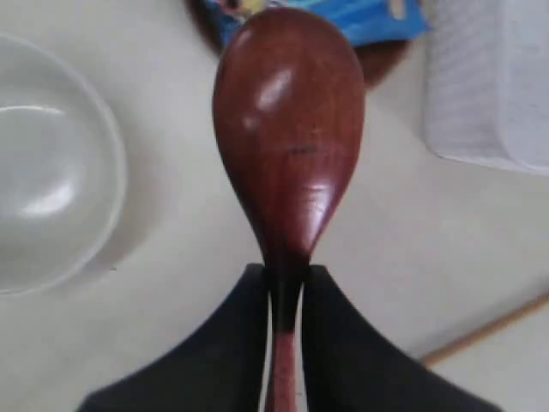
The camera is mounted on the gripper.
> Which of the point at x=145, y=119 or the point at x=280, y=187 is the shorter distance from the camera?
The point at x=280, y=187
> What distance is the point at x=161, y=338 from the camera at?
26.6 cm
> I need to know which of the point at x=251, y=345 and the point at x=347, y=271 is farther from the camera.
The point at x=347, y=271
> distance camera the point at x=139, y=81
26.1 cm
> Next, the distance between the point at x=145, y=119 and the point at x=251, y=345.
20.8 cm
> Let me know the depth of the point at x=433, y=79.
26.9 cm
